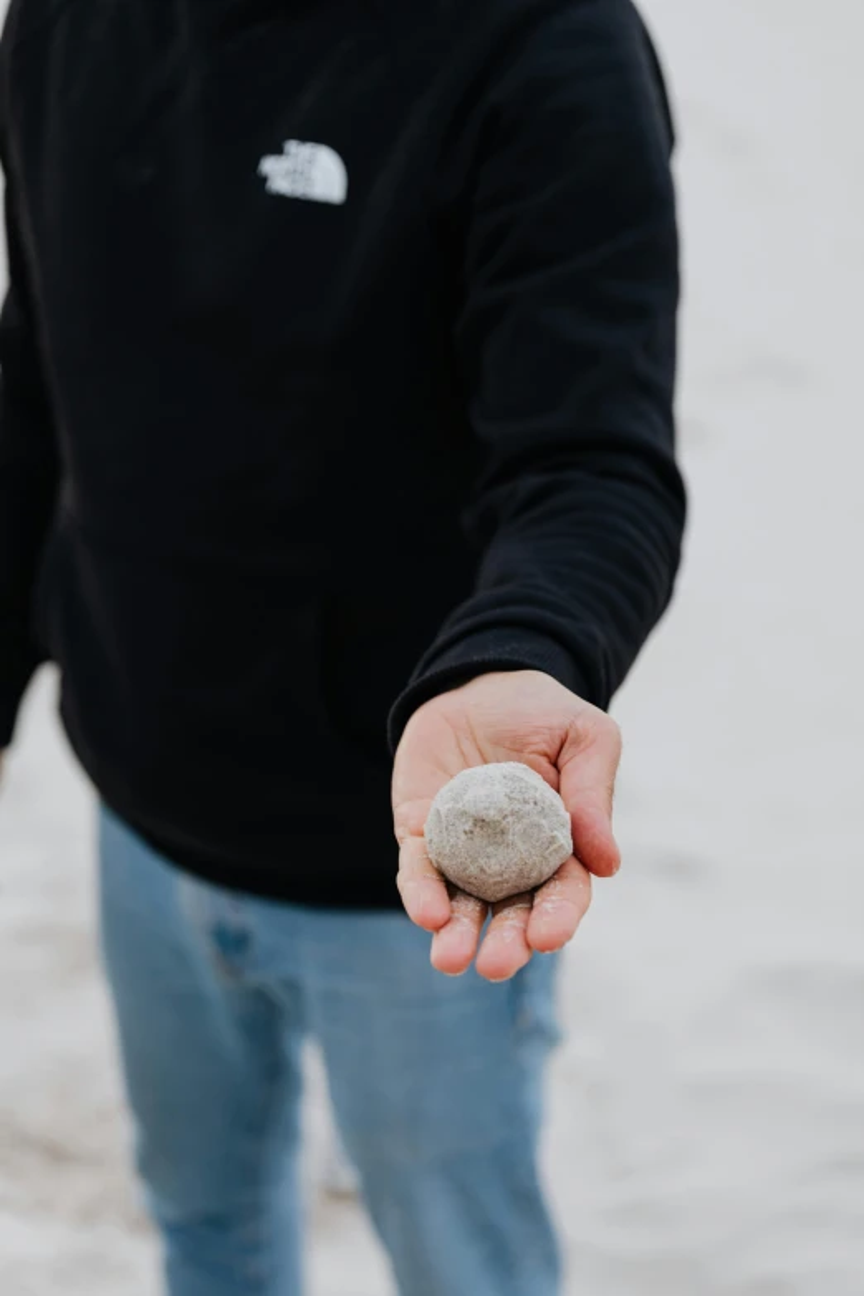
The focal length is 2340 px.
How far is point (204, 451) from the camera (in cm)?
150.2
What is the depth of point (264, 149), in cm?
146.3
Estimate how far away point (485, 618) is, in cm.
128.7
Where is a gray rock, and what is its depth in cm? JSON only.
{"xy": [499, 831], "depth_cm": 126.4}
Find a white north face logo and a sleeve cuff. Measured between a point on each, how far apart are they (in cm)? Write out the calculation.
White north face logo: pixel (305, 172), depth ~ 144.3 cm
Sleeve cuff: pixel (484, 664), depth ~ 125.2 cm
Gap across the image ~ 32.0 cm
Depth gap = 144.3 - 125.2 = 19.1 cm
Straight-line distance = sqrt(gap across the image**2 + depth gap**2) = sqrt(32.0**2 + 19.1**2) = 37.3 cm
